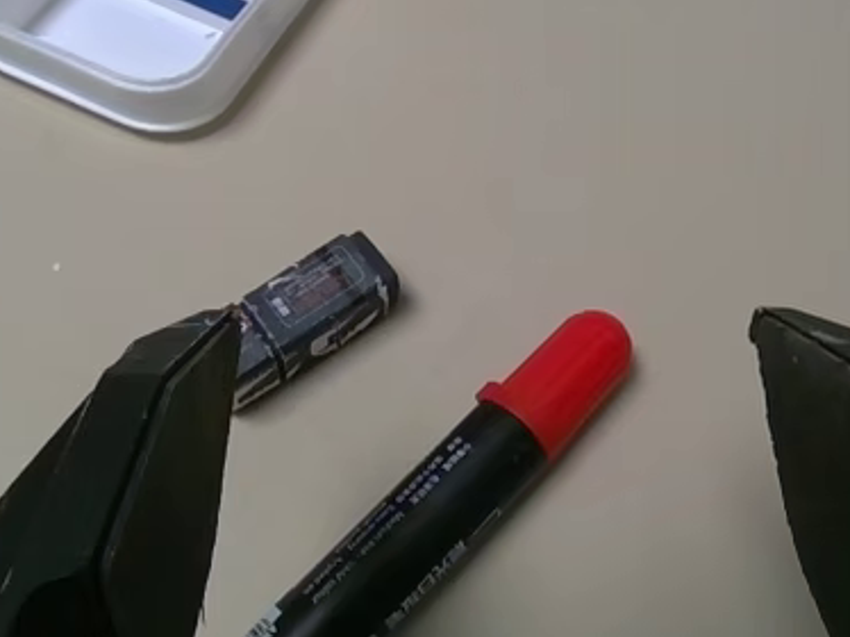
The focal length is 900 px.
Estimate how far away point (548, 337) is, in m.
0.188
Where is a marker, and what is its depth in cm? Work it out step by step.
Position in the image: (419, 522)
Edge pixels: (341, 539), (412, 609)
Span in pixels = sqrt((412 - 341)^2 + (609 - 539)^2) = 100 px
Physical span: about 1.8 cm
Depth = focal length * physical span / span in pixels = 900 * 1.8 / 100 = 16.2 cm
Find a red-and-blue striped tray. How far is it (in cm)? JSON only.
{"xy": [146, 28], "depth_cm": 22.9}
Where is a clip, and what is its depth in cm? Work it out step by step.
Position in the image: (314, 303)
Edge pixels: (274, 278), (325, 356)
Span in pixels = sqrt((325 - 274)^2 + (356 - 278)^2) = 93 px
Physical span: about 2.0 cm
Depth = focal length * physical span / span in pixels = 900 * 2.0 / 93 = 19.4 cm
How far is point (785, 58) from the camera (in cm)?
22.7
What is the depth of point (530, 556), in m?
0.172
